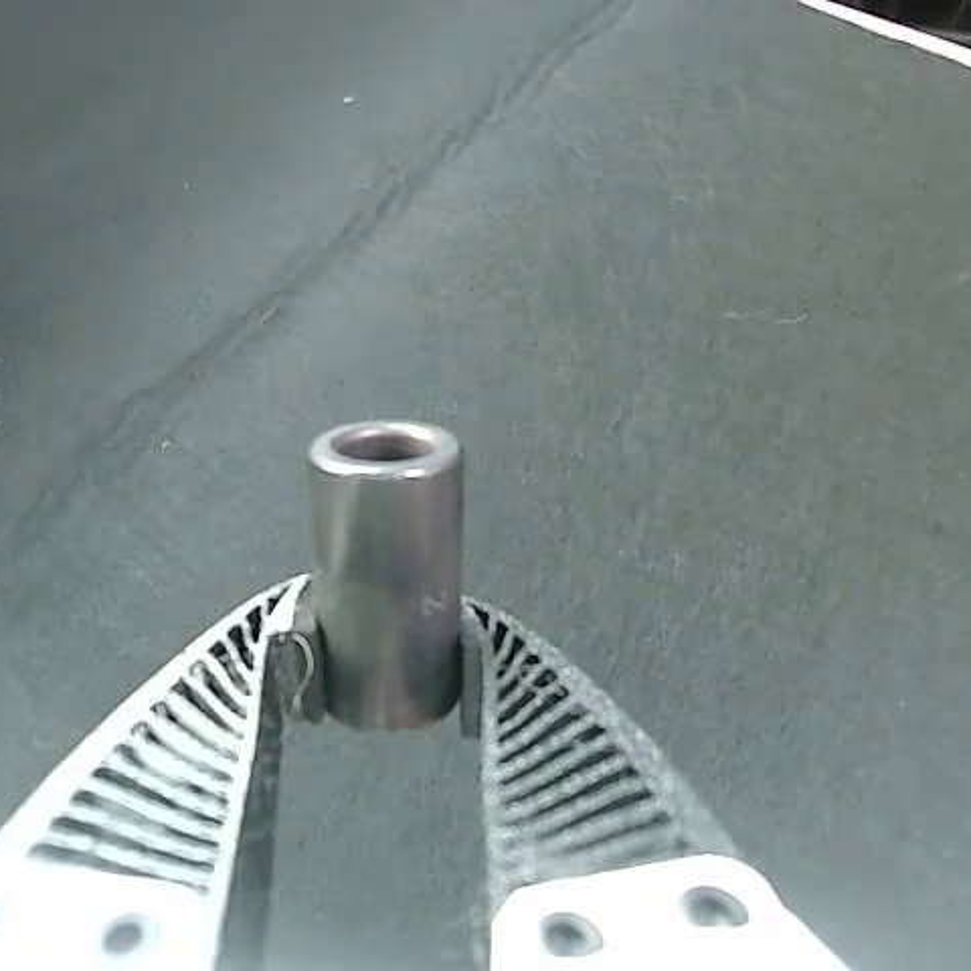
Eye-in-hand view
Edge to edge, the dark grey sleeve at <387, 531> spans 1.9 cm.
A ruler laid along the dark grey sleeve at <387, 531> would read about 4.1 cm.
